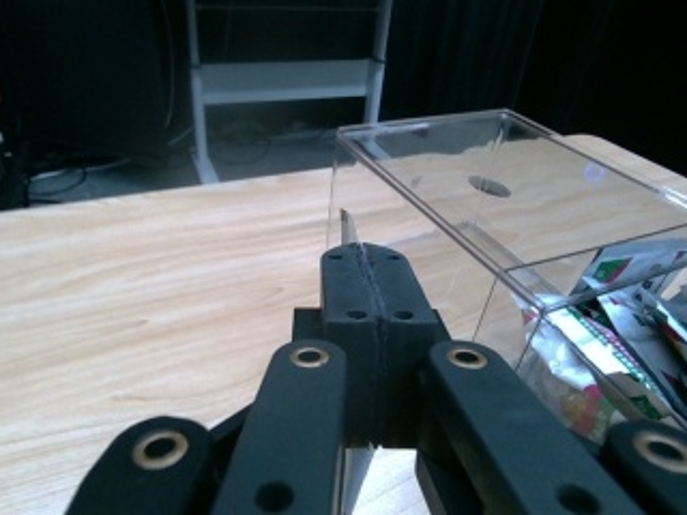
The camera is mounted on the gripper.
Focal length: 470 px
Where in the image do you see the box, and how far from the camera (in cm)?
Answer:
(505, 204), 39 cm
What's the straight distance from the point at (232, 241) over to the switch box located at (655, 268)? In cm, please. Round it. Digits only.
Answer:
Not in the image.
